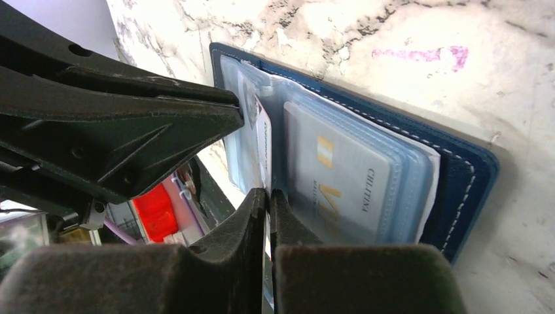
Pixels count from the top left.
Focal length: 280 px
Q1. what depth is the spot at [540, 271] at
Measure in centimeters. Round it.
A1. 7

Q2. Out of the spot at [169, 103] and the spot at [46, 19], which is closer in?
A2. spot at [169, 103]

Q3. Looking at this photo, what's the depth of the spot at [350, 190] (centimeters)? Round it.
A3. 10

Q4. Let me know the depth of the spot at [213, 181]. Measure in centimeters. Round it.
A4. 30

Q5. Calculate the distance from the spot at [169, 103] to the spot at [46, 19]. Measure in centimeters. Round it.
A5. 51

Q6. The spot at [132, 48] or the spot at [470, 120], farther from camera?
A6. spot at [132, 48]

